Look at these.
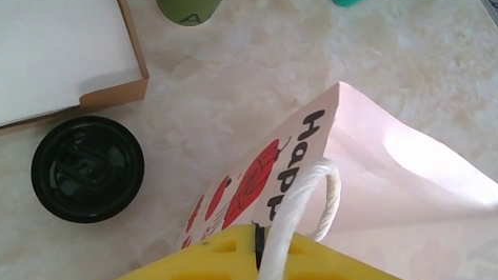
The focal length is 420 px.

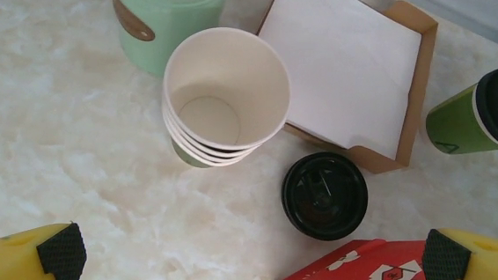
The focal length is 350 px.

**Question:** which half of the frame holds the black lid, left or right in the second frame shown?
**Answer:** Right.

